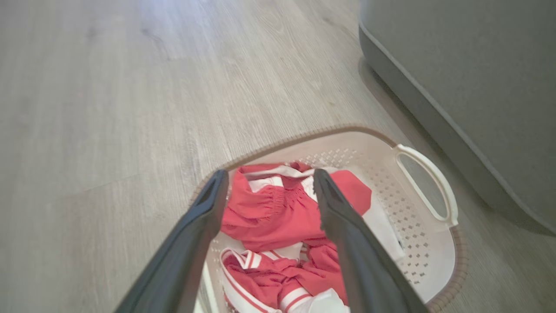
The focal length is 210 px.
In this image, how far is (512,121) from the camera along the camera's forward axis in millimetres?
270

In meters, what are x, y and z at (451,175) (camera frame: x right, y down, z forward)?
(0.372, 0.057, 0.438)

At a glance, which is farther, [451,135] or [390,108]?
[390,108]

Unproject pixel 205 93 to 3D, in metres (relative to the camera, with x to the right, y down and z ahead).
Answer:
(-0.174, -0.138, 0.522)

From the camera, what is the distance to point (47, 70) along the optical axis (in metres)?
0.548

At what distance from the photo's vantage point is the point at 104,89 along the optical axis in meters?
0.520

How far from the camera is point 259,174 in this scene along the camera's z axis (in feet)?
0.955

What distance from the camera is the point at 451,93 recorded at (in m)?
0.336

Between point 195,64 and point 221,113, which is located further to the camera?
point 195,64

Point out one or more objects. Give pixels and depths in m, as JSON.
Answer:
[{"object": "red clothing", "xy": [278, 212], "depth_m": 0.270}, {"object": "basket", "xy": [438, 248], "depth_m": 0.252}]

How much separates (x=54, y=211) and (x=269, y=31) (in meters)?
0.674

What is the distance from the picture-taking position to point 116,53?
1.905ft

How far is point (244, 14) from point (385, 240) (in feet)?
2.413

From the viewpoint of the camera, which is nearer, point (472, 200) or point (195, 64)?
point (472, 200)

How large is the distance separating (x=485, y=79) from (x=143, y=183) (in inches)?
23.46

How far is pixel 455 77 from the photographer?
1.059ft

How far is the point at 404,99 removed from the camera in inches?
17.54

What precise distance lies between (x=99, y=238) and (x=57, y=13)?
2.695 ft
